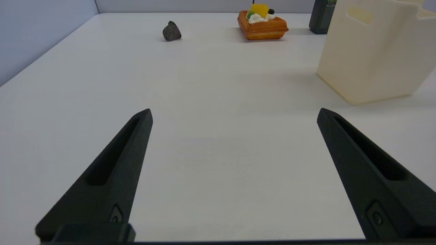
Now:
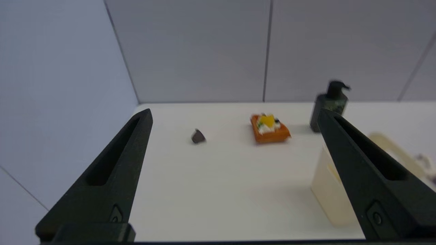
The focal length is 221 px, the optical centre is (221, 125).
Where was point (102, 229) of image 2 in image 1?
on the gripper
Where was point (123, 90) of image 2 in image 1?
out of view
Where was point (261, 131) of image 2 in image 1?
[251, 21]
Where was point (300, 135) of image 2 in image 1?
[299, 36]
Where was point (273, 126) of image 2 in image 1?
[266, 16]
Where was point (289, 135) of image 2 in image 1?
[286, 30]
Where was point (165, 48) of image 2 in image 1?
out of view
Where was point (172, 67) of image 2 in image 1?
out of view
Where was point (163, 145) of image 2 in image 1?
[126, 43]
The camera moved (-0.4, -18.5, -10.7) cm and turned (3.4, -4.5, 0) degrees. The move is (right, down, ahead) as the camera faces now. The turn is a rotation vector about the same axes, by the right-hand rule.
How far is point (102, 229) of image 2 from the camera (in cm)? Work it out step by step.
Same point in image 1: it moves with the camera, so can't triangulate
Estimated depth: about 5.7 cm
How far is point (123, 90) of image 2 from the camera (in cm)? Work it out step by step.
Same point in image 1: out of view, so can't triangulate
Estimated depth: about 62.8 cm
